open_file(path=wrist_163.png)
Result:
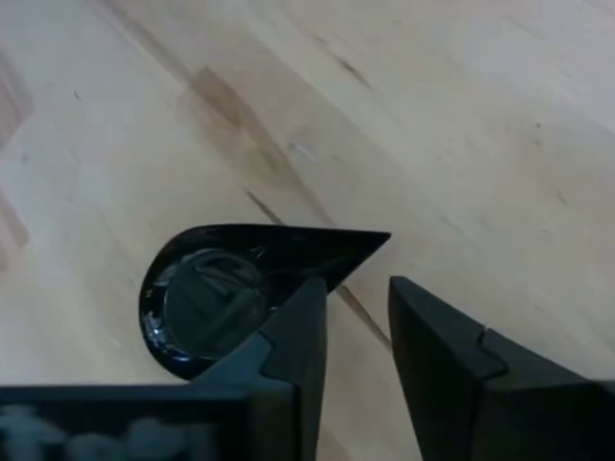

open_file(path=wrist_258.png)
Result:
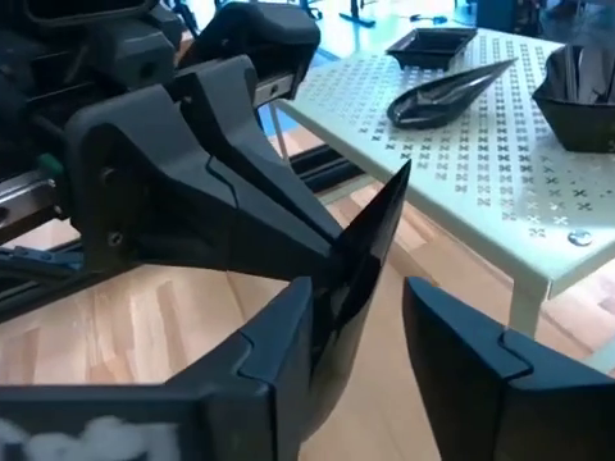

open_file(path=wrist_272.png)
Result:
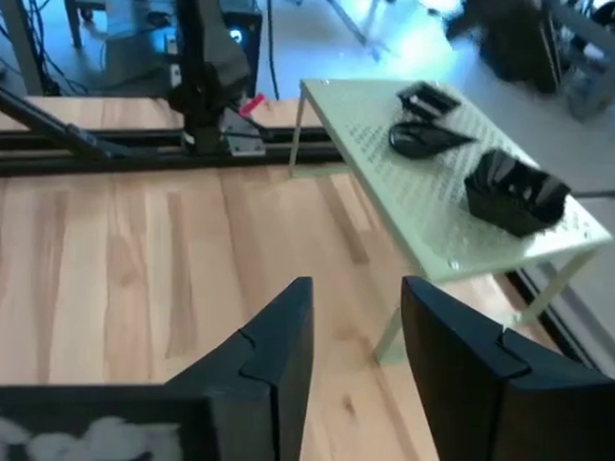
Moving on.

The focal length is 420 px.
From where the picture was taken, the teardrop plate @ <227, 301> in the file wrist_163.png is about 132mm away.
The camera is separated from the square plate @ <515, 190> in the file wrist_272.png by 386mm.
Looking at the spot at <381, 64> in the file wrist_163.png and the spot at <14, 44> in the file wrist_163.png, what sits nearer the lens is the spot at <381, 64> in the file wrist_163.png.
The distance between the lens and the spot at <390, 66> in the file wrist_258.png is 379mm.
